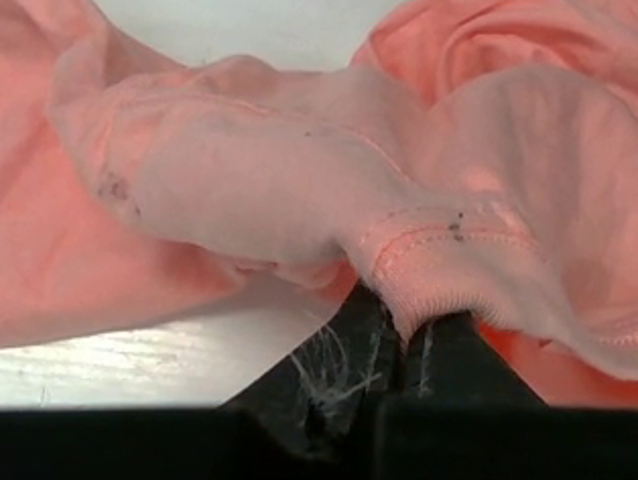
**What's the z-distance of pixel (x=149, y=320) from the camera? No need to be exact.**
about 0.29 m

**Estimate how far the salmon-pink cloth t-shirt near (x=610, y=163) lies from pixel (x=86, y=108) in the physical scene. No need to be exact.**
about 0.16 m

**Tell me how far into the scene the salmon-pink cloth t-shirt near (x=610, y=163) sits, measured from the camera. No need to be exact.**
about 0.25 m

**Could you estimate how far pixel (x=571, y=180) is from the camera? No need to be exact.**
about 0.24 m

**the depth at pixel (x=297, y=19)? No need to be exact.**
about 0.32 m

**So how far away from us is pixel (x=267, y=153) in this picture? No need to be exact.**
about 0.16 m

**How far off is pixel (x=488, y=336) from whoever took this picture? No need to be exact.**
about 0.12 m

**Pixel (x=427, y=66) closer than 0.4 m to the lens? Return a boolean.**
true

